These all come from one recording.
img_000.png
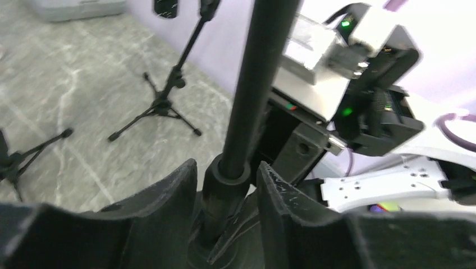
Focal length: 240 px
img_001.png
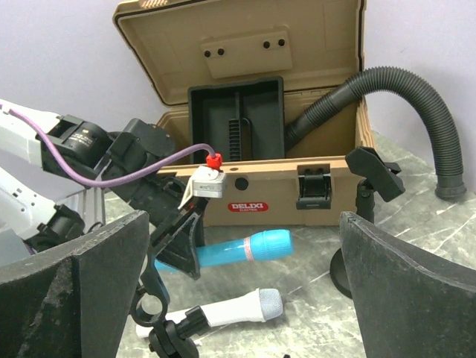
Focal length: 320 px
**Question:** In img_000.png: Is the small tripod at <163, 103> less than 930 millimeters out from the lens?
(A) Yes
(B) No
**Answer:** A

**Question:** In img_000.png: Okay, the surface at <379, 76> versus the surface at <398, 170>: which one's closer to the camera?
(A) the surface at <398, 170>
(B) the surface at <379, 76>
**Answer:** B

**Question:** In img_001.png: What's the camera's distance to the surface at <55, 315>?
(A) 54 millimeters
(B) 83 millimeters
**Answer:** B

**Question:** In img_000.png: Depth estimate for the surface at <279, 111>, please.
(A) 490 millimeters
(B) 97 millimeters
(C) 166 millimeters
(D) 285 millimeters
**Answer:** C

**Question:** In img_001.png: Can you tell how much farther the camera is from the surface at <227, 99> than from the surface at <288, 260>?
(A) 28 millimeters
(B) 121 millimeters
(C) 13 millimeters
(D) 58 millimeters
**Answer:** B

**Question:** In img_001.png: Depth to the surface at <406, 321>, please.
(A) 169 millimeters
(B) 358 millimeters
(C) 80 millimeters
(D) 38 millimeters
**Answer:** C

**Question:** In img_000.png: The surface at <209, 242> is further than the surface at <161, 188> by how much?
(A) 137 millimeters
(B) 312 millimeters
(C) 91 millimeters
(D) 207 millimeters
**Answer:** C

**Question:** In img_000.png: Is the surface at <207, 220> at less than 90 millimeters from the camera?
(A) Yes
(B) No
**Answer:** B

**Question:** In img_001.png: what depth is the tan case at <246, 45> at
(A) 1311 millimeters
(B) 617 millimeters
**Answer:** B

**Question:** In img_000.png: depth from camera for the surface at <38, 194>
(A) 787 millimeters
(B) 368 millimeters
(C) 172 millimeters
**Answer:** B

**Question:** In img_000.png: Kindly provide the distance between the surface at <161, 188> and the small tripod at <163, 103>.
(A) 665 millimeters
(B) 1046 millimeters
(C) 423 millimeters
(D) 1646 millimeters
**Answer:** C

